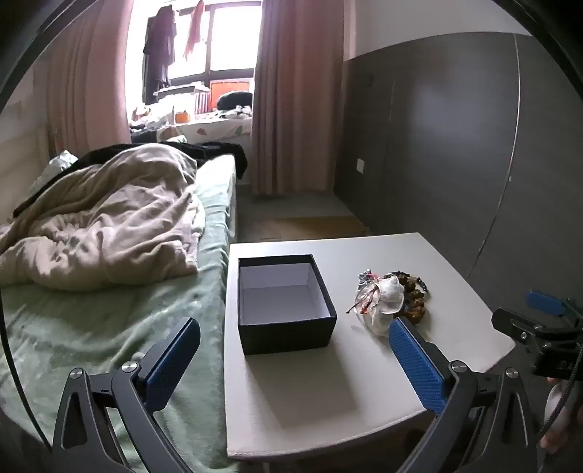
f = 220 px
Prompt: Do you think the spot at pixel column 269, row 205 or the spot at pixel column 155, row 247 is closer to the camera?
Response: spot at pixel column 155, row 247

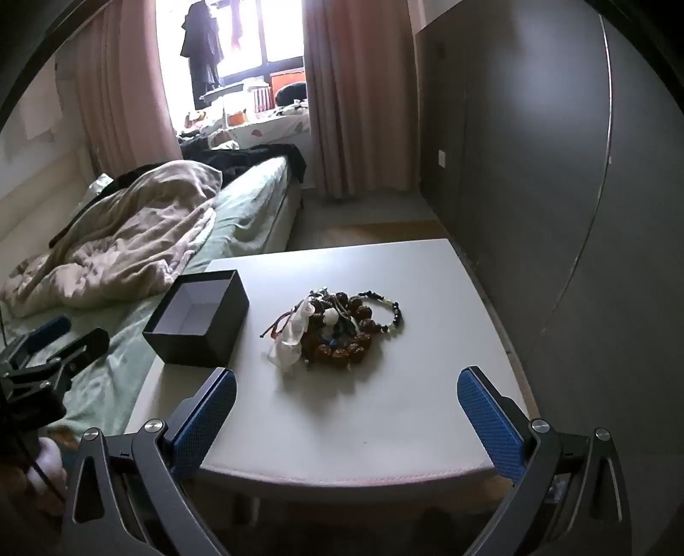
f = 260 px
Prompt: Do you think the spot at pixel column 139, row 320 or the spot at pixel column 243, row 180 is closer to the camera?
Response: spot at pixel column 139, row 320

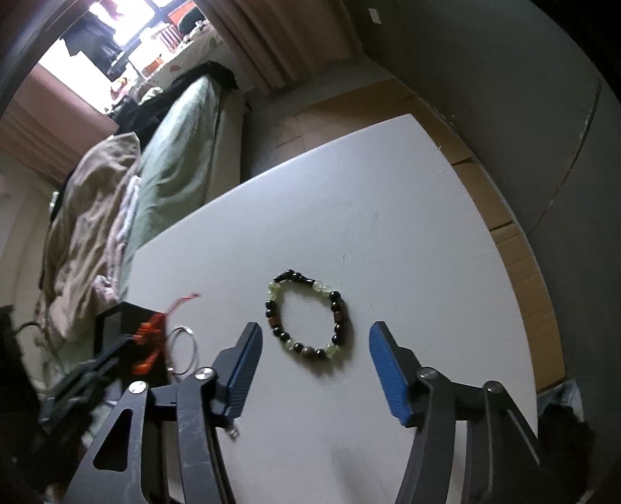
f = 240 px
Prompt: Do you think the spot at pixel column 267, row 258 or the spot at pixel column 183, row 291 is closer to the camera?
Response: spot at pixel column 267, row 258

